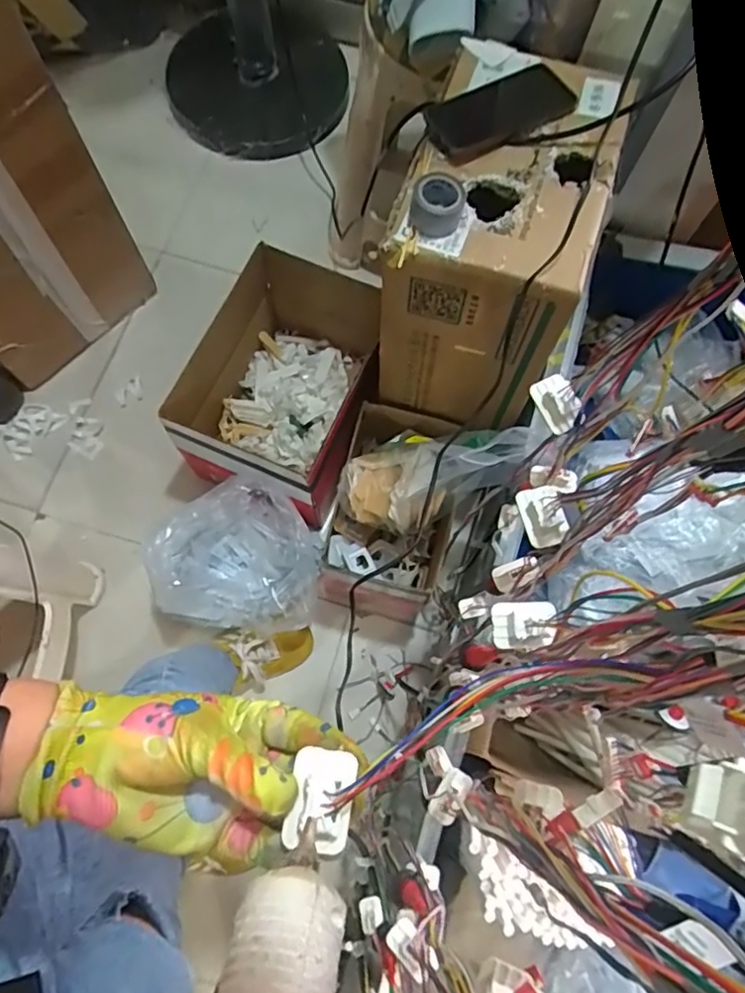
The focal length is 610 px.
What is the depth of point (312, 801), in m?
0.26
